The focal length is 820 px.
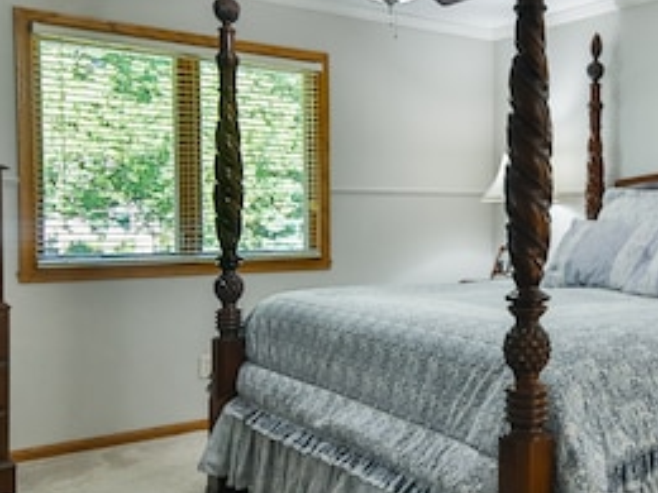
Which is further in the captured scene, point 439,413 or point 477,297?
point 477,297

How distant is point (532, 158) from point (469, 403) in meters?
0.71

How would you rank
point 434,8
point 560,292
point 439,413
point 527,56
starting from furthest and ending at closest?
1. point 434,8
2. point 560,292
3. point 439,413
4. point 527,56

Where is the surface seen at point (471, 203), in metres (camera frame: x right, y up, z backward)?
(1.00, 0.30, -5.60)

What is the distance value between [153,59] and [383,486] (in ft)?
9.70

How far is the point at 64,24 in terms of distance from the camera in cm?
435

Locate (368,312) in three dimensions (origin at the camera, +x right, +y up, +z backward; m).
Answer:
(0.15, -0.23, -2.84)

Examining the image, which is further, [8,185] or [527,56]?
[8,185]

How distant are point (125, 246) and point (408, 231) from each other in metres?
1.74

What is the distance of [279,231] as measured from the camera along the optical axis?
498 cm

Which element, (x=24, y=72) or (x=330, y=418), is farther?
(x=24, y=72)

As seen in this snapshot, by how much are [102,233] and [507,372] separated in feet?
9.49

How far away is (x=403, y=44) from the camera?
5.29 m

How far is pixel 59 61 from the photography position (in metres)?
4.39

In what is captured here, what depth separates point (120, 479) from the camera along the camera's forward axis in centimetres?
397

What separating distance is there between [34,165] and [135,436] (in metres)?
1.46

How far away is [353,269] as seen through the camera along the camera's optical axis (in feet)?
17.0

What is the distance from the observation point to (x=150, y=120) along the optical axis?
461 centimetres

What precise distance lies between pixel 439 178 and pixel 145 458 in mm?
2485

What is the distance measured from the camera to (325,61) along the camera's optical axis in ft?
16.5

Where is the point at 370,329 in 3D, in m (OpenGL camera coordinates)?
(0.15, -0.27, -2.69)

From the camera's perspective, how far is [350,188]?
515 centimetres

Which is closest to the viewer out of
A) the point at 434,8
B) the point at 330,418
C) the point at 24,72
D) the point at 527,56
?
the point at 527,56
